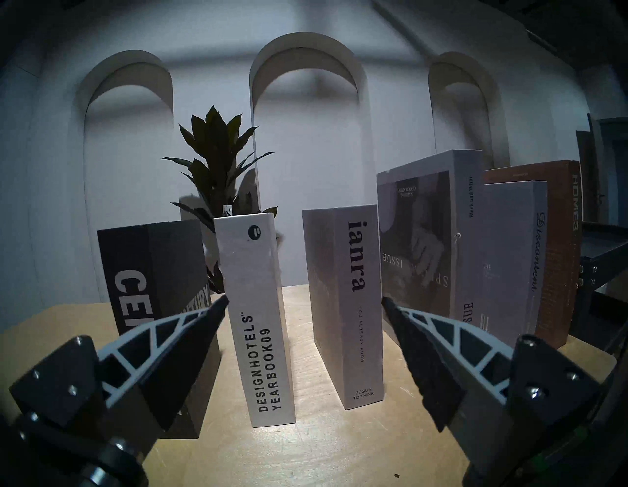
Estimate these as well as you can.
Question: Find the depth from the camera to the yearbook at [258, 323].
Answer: ~216 millimeters

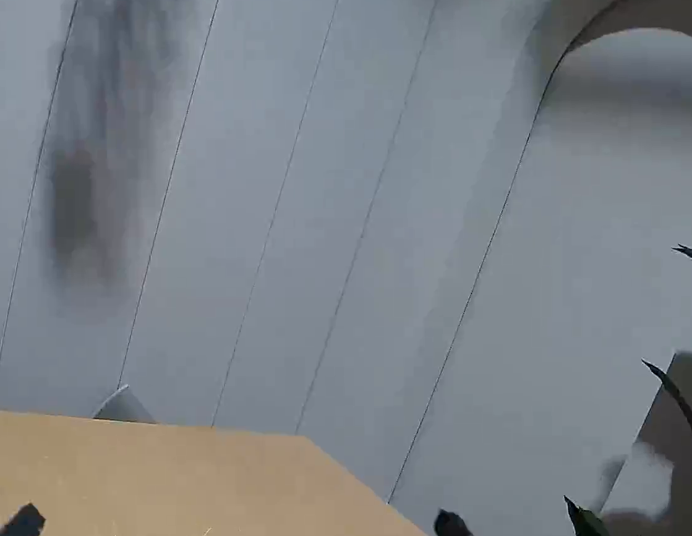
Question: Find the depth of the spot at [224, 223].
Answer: ~2017 millimeters

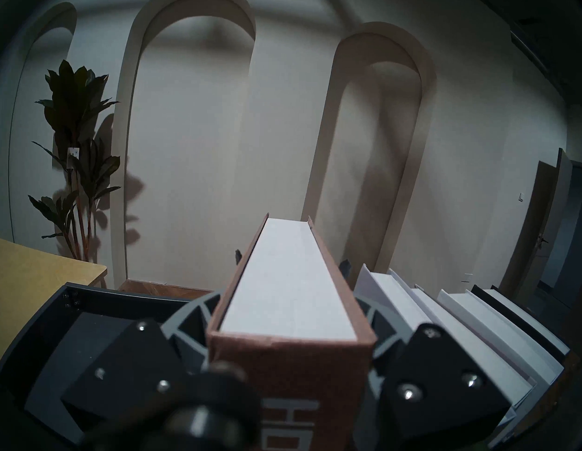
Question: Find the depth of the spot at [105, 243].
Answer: ~1419 millimeters

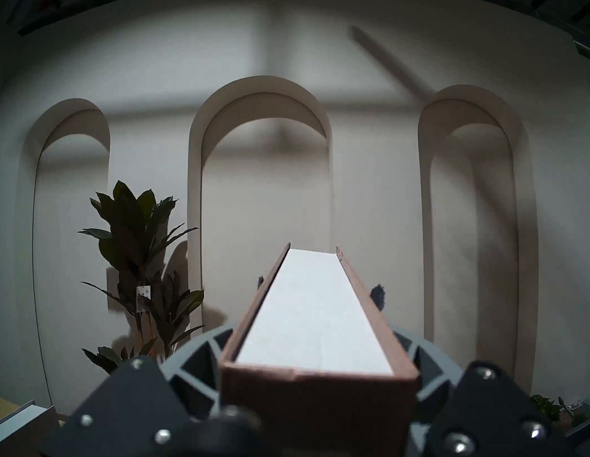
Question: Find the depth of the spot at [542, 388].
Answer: ~1347 millimeters

